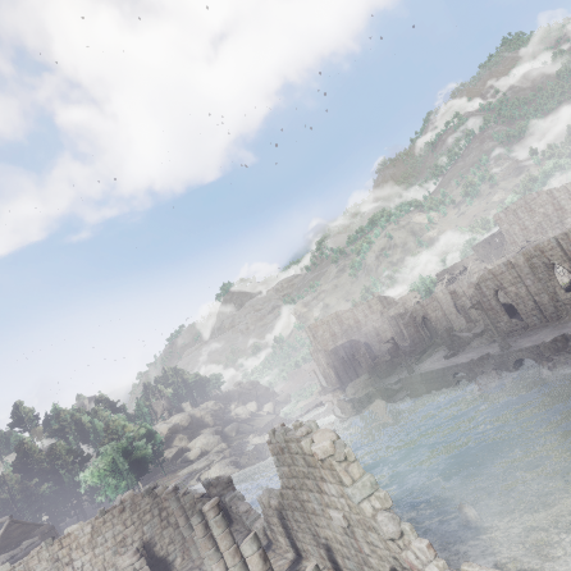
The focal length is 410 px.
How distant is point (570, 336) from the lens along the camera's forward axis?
2853 cm

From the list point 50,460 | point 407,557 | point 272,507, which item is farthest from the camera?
point 50,460

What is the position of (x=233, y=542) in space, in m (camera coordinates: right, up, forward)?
(-1.54, -8.13, 13.52)

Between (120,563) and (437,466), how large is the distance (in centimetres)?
1855

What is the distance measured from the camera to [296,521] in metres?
15.1

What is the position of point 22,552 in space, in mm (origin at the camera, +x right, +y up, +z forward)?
(-24078, -24804, 41889)

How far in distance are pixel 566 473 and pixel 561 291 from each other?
817 inches

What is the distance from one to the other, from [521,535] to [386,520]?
9.18 meters

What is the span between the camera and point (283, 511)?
626 inches

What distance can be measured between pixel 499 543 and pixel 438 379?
2785cm

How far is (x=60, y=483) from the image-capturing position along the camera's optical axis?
70.2 m

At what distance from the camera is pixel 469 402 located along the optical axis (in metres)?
32.4

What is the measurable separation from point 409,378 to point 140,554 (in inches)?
1278

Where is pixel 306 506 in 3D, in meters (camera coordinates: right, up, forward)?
(0.79, -7.28, 13.76)

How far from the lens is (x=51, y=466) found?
70.5 metres

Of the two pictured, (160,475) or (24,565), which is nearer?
(24,565)

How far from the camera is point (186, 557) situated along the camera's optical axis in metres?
24.1

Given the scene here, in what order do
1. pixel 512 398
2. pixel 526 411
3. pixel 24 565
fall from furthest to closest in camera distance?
pixel 512 398 > pixel 526 411 > pixel 24 565

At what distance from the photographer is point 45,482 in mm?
68986

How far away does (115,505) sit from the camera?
2392cm

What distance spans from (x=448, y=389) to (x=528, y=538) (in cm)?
2525

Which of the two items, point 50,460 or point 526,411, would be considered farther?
point 50,460

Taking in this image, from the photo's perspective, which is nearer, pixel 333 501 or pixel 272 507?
pixel 333 501
